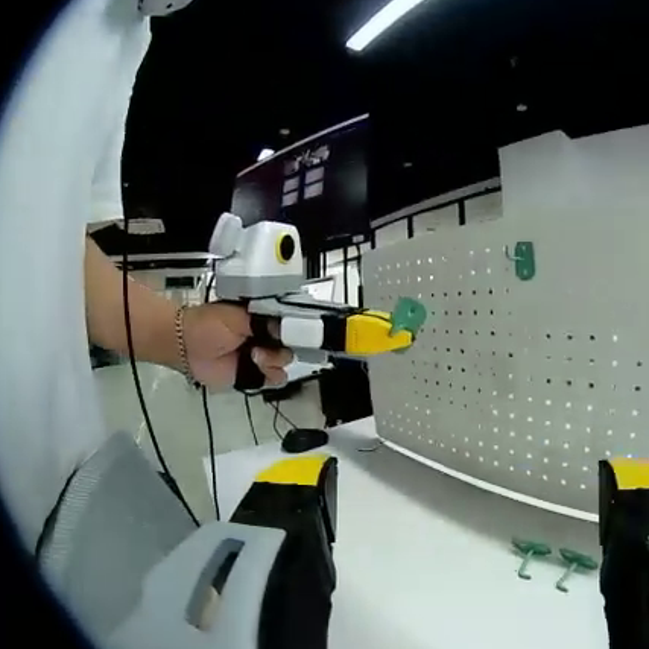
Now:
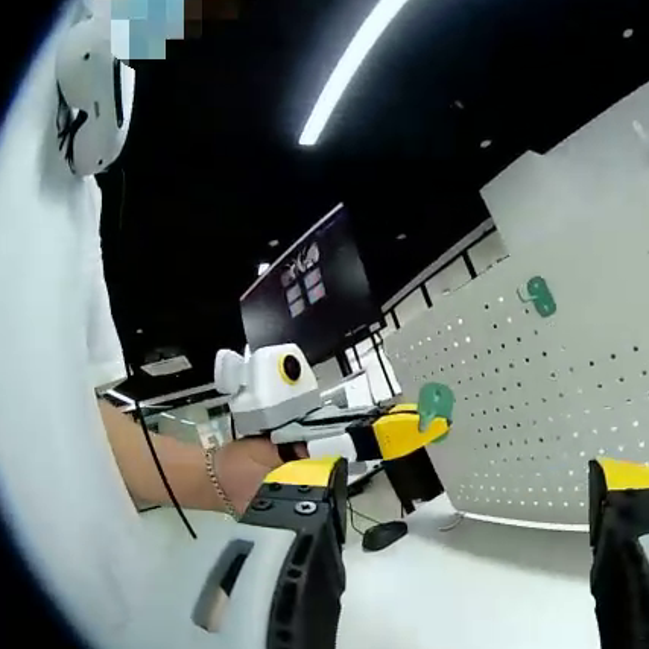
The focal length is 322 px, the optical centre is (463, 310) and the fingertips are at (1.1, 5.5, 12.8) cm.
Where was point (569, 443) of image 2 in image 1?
[503, 402]
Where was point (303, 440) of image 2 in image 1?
[278, 315]
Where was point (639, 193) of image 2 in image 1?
[647, 207]
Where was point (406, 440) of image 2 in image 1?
[372, 341]
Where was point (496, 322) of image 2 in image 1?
[474, 269]
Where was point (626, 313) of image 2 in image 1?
[597, 303]
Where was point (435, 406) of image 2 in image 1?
[407, 320]
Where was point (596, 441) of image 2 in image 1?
[529, 408]
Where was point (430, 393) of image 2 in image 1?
[405, 308]
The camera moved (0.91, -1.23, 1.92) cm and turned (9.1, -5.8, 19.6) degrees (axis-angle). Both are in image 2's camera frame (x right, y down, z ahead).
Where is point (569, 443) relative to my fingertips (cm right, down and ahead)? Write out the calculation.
Same point in image 1: (503, 402)
Lens distortion: too large to triangulate
Depth: about 34.4 cm
Right of the camera: about 12.5 cm
Down from the camera: about 15.7 cm
Offset = (right, down, depth) - fingertips = (12.5, 15.7, 34.4) - (1.1, 5.5, 12.8) = (11.4, 10.2, 21.6) cm
Between the fingers? no
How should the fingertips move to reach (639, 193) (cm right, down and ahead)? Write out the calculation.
Same point in image 1: (647, 207)
Lens distortion: too large to triangulate
Depth: about 24.7 cm
Right of the camera: about 15.9 cm
Down from the camera: about -10.6 cm
Offset = (right, down, depth) - fingertips = (15.9, -10.6, 24.7) - (1.1, 5.5, 12.8) = (14.8, -16.1, 11.9) cm
Between the fingers? no
